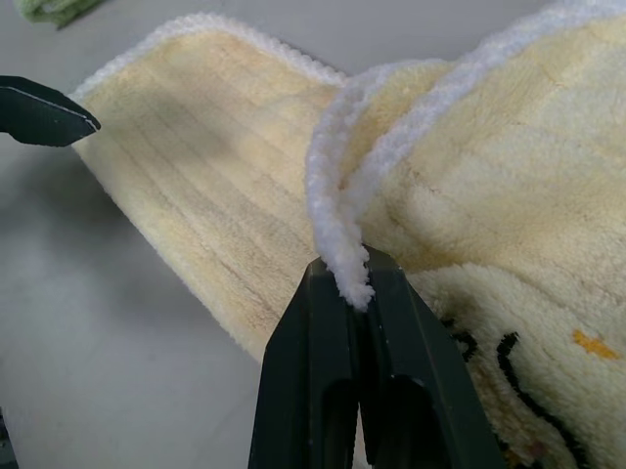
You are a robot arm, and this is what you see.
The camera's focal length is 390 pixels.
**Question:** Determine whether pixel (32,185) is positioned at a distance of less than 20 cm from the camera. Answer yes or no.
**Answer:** No

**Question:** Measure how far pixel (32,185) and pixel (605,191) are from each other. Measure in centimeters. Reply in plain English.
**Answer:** The distance from pixel (32,185) to pixel (605,191) is 28.4 cm.

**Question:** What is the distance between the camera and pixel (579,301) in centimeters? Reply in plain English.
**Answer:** The photo places pixel (579,301) at a depth of 7.7 cm.

